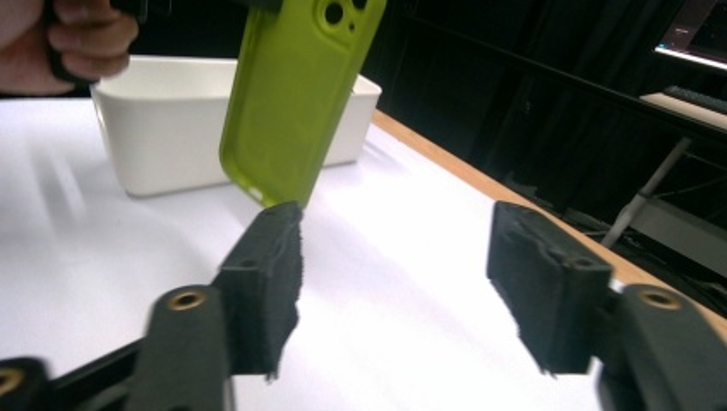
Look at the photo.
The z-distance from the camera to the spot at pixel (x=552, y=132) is 1941 millimetres.
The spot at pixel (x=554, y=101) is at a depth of 1892 millimetres.
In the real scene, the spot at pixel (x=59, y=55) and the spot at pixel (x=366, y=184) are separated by 298 millimetres, point to point.
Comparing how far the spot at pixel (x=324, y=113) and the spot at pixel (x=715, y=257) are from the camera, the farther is the spot at pixel (x=715, y=257).
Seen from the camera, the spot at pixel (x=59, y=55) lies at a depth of 211 millimetres.
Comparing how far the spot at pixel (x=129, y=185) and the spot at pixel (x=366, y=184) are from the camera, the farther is the spot at pixel (x=366, y=184).
